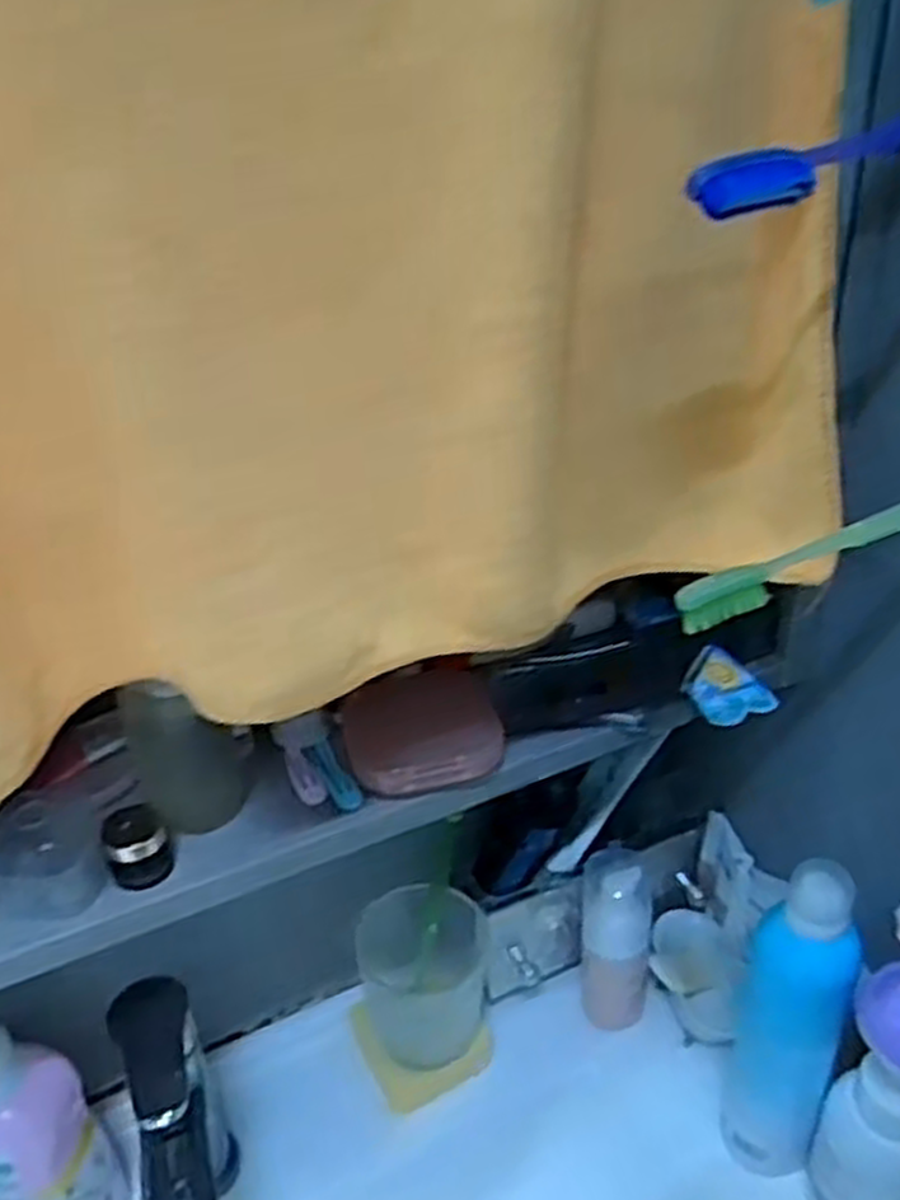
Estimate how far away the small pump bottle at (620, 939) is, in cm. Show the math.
Edge pixels: (618, 848), (614, 1030)
Actual size: about 12.7 cm
Size in the image = sqrt((618 - 614)^2 + (1030 - 848)^2) = 182 px
Focal length: about 1000 px
Depth = focal length * actual size / size in the image = 1000 * 12.7 / 182 = 69.8 cm
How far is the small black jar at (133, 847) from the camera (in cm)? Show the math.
Edge pixels: (136, 803), (136, 891)
Actual size: about 4.1 cm
Size in the image = 891 - 803 = 88 px
Depth = focal length * actual size / size in the image = 1000 * 4.1 / 88 = 46.6 cm
